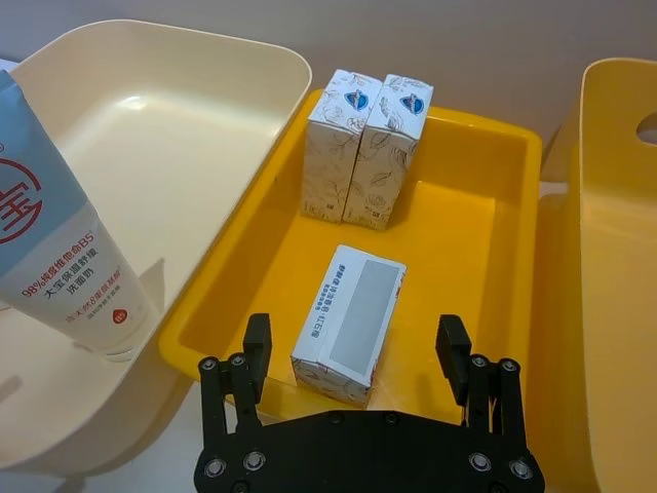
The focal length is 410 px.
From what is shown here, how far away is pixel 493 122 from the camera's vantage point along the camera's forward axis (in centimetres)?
30.4

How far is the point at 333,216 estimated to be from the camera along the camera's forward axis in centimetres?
32.4

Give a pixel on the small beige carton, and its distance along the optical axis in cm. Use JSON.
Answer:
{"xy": [351, 307], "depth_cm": 17.8}

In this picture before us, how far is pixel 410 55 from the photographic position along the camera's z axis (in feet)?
1.053

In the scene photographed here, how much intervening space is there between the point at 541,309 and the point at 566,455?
3.07 inches

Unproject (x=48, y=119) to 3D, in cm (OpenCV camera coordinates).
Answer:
(-26.3, -11.9, 37.3)

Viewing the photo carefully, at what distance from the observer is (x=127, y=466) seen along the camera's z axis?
0.235m

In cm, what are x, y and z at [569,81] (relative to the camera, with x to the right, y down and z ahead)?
(17.7, -12.2, 29.6)

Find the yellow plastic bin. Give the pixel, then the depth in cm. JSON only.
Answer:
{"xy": [463, 226], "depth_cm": 33.3}

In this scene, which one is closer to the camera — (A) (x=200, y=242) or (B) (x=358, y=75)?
(B) (x=358, y=75)

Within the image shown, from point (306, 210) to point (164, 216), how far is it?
125 millimetres

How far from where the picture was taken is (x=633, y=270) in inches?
12.36

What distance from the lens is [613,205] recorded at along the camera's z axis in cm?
34.4

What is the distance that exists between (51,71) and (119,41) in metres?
0.068

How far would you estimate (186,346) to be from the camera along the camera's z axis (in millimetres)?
214

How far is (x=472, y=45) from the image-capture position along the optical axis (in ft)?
0.978

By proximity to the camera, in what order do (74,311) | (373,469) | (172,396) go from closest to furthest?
(373,469), (74,311), (172,396)

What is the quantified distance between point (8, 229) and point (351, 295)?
6.05 inches

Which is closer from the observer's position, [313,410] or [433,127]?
[313,410]
